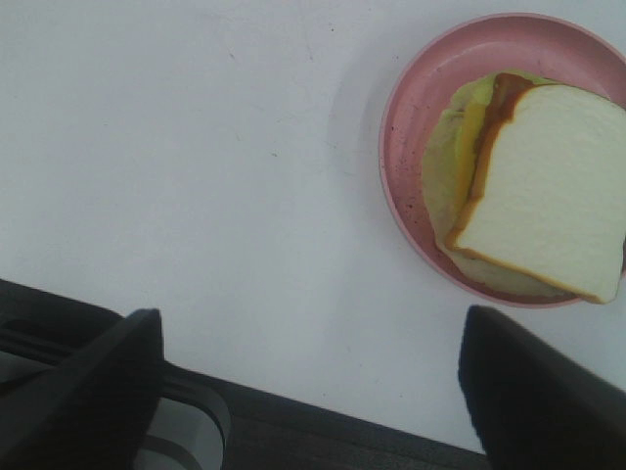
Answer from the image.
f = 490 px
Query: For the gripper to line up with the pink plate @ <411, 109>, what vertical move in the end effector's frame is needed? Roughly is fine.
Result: Jog 16 mm up.
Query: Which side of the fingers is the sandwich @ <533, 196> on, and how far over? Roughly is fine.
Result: Roughly 147 mm right.
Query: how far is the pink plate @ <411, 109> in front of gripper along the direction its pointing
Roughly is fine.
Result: Approx. 269 mm.
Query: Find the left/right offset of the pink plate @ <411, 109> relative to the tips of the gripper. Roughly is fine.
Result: Looks like 79 mm right.
